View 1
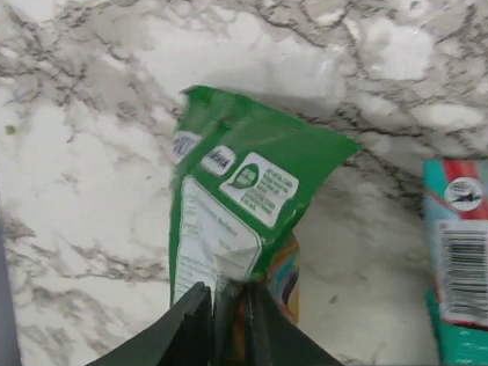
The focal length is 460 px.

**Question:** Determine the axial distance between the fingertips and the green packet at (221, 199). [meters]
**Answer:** 0.022 m

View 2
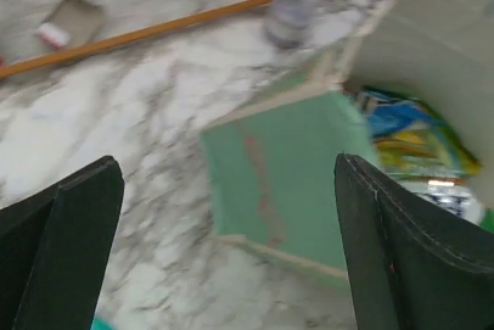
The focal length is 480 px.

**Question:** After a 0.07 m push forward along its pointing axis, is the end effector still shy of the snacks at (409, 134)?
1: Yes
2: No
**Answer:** 1

